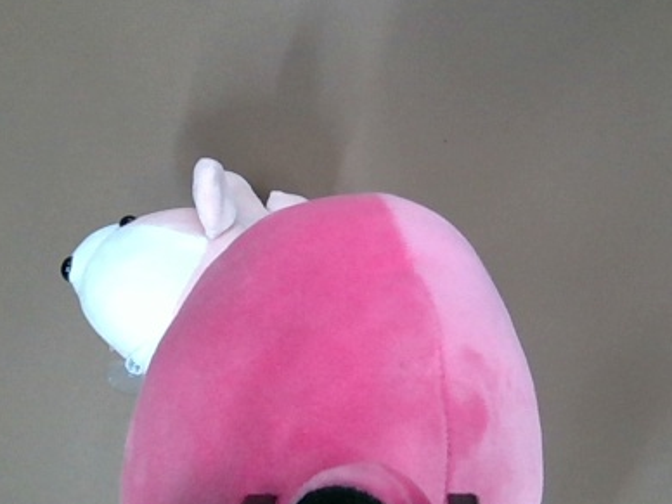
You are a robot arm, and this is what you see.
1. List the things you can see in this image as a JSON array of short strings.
["large two-tone pink plush object", "pink and white stuffed animal", "greyish-brown surface", "dark parts at the bottom edge"]
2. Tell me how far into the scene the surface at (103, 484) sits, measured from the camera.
The z-distance from the camera to the surface at (103, 484) is 0.618 meters.
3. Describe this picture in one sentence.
A large two-tone pink plush object fills the lower part of the view, with a pink and white stuffed animal partly hidden behind it on a plain greyish-brown surface.
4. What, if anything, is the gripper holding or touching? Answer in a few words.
Possibly the big pink plush; contact isn't clear.
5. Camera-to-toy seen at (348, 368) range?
The image puts the toy seen at (348, 368) at a depth of 0.173 meters.
